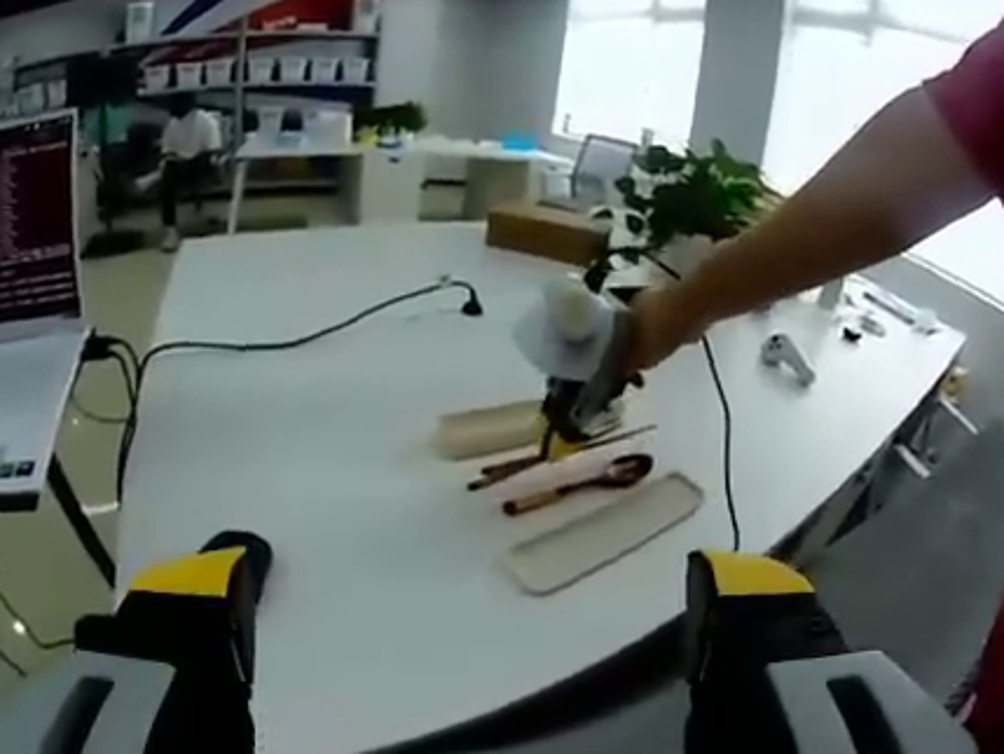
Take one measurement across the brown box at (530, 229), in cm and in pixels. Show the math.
True span ≈ 30.4 cm
Endpoints: (488, 221), (608, 245)
Span in the image = sqrt((608 - 488)^2 + (245 - 221)^2) = 122 px
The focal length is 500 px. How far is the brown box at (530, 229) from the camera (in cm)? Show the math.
Depth = focal length * true span / span in the image = 500 * 30.4 / 122 = 124.6 cm
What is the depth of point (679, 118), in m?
3.319
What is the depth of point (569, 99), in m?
4.379
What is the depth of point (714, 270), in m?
0.361
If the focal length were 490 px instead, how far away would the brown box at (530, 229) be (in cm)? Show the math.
Depth = focal length * true span / span in the image = 490 * 30.4 / 122 = 122.1 cm
